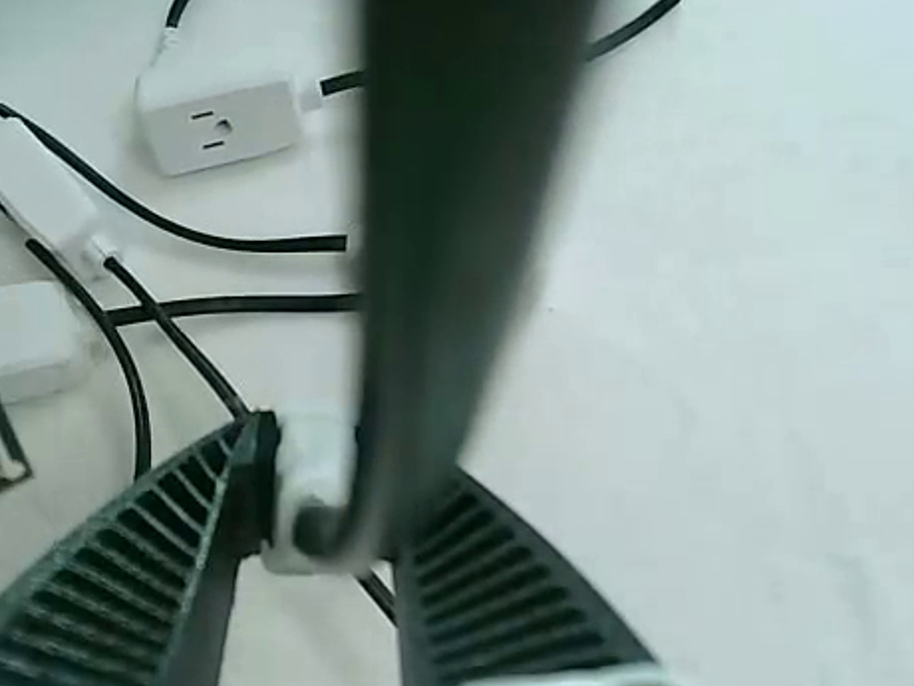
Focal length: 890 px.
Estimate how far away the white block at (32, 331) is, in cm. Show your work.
Real size: about 3.2 cm
Edges: (12, 284), (58, 390)
Size in the image = sqrt((58 - 12)^2 + (390 - 284)^2) = 116 px
Depth = focal length * real size / size in the image = 890 * 3.2 / 116 = 24.6 cm
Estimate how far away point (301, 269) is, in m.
0.27
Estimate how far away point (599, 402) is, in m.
0.24
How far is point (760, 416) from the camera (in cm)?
23.2
